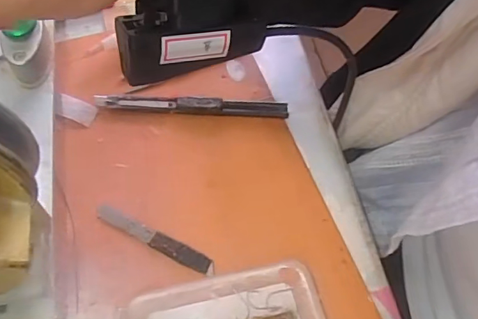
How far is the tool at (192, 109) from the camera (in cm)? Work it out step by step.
Opposite edges: (95, 101), (288, 110)
Actual span parallel to the image plane ≈ 13.7 cm
Span in pixels = √((288 - 95)² + (110 - 101)²) = 193 px
Focal length ≈ 470 px
Distance = focal length · actual span / span in pixels = 470 · 13.7 / 193 = 33.4 cm
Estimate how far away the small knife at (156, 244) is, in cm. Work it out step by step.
Opposite edges: (98, 208), (213, 271)
Actual span parallel to the image plane ≈ 8.0 cm
Span in pixels = √((213 - 98)² + (271 - 208)²) = 131 px
Distance = focal length · actual span / span in pixels = 470 · 8.0 / 131 = 28.7 cm
